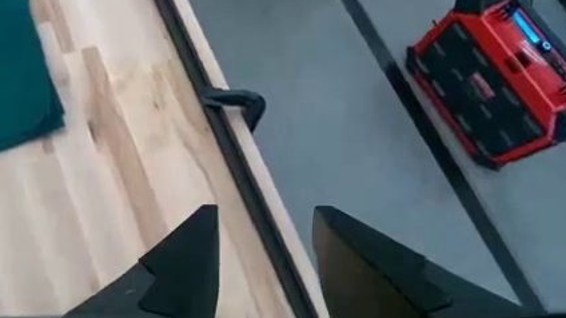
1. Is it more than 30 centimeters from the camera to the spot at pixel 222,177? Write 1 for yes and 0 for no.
1
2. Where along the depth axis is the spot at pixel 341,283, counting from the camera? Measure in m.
approximately 0.090 meters
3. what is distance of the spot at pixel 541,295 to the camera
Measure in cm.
approximately 157.9 centimeters
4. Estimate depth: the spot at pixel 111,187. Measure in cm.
approximately 48.1 centimeters
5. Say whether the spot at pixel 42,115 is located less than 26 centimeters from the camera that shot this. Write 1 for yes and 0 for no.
0
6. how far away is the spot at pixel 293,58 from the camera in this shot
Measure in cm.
approximately 161.8 centimeters
